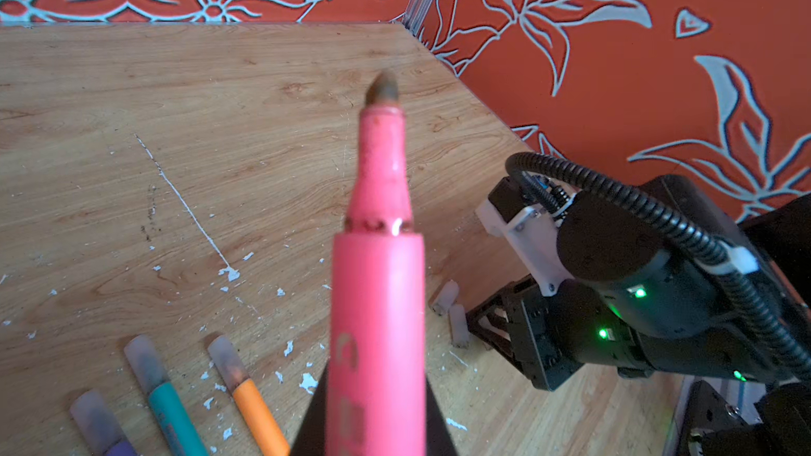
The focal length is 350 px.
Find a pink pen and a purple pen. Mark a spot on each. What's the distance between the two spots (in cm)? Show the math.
Pink pen: pixel (376, 390), depth ≈ 5.4 cm
Purple pen: pixel (102, 431), depth ≈ 21.0 cm
Offset across the image ≈ 19.5 cm
Depth offset = 21.0 - 5.4 = 15.6 cm
Distance = √(offset across the image² + depth offset²) = √(19.5² + 15.6²) = 25.0 cm
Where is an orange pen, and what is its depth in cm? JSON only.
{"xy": [227, 362], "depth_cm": 25.4}
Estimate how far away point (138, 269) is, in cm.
28.0
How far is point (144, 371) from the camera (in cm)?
23.3
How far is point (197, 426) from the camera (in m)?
0.233
